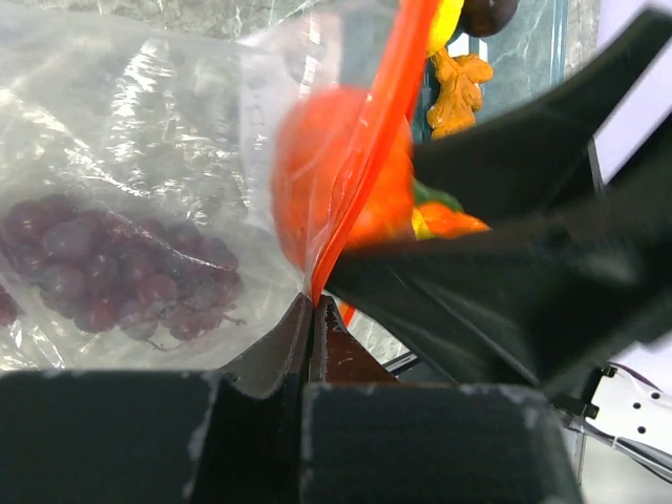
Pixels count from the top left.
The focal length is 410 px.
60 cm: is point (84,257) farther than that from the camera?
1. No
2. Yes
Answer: 1
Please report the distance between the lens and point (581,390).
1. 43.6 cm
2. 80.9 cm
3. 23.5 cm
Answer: 1
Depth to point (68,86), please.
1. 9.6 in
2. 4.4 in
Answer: 1
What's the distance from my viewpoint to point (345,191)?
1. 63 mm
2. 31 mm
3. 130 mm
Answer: 3
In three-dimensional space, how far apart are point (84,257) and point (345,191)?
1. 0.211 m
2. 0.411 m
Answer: 1
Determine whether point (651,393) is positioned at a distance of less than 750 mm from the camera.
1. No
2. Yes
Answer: 2
